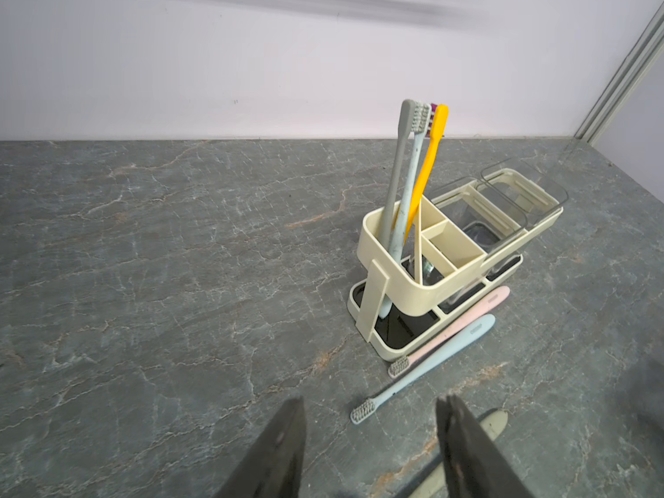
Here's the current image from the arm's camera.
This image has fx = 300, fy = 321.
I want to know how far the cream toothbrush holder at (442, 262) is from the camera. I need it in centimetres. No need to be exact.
22
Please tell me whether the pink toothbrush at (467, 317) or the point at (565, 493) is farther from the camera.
pink toothbrush at (467, 317)
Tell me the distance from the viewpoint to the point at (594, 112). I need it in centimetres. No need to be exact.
62
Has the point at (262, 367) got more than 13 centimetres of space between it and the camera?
yes
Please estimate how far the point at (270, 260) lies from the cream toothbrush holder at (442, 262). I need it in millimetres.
200
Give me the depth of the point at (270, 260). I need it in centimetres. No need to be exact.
35
